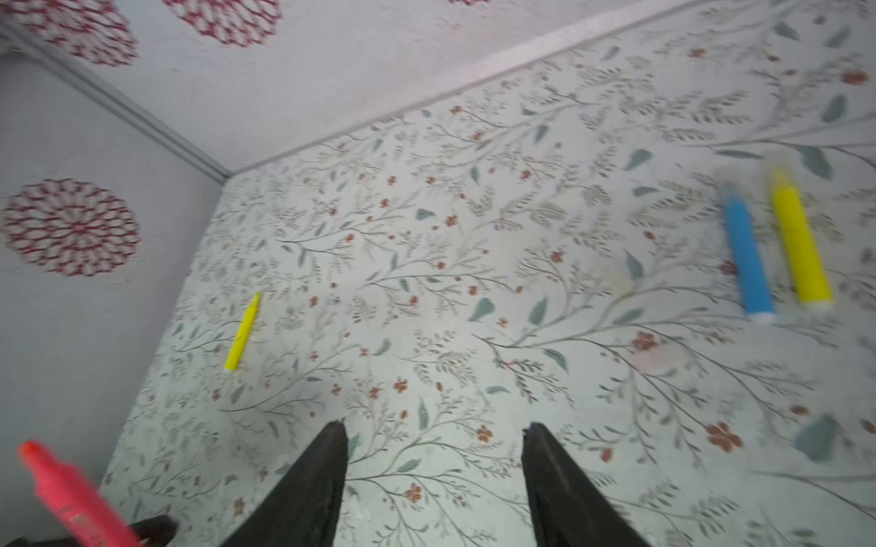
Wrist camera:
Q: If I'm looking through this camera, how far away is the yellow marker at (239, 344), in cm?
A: Approximately 48.0cm.
